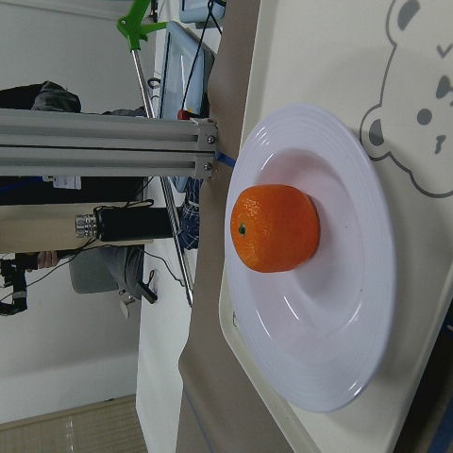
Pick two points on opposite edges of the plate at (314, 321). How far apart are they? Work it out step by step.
Actual size ≈ 22.3 cm
Edges: (310, 105), (310, 410)
Size in the image = 410 - 105 = 305 px
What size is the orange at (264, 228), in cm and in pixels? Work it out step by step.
Actual size ≈ 6.9 cm
Edges: (230, 228), (319, 228)
Size in the image = 319 - 230 = 89 px
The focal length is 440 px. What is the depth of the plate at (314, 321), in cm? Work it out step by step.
Depth = focal length × actual size / size in the image = 440 × 22.3 / 305 = 32.2 cm
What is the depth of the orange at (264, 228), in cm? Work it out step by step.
Depth = focal length × actual size / size in the image = 440 × 6.9 / 89 = 34.1 cm
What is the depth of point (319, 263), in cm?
34.8
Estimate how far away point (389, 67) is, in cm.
27.1
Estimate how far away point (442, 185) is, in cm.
24.0
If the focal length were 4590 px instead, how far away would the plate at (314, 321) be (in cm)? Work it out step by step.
Depth = focal length × actual size / size in the image = 4590 × 22.3 / 305 = 335.6 cm
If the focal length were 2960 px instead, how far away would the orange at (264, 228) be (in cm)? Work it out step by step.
Depth = focal length × actual size / size in the image = 2960 × 6.9 / 89 = 229.5 cm
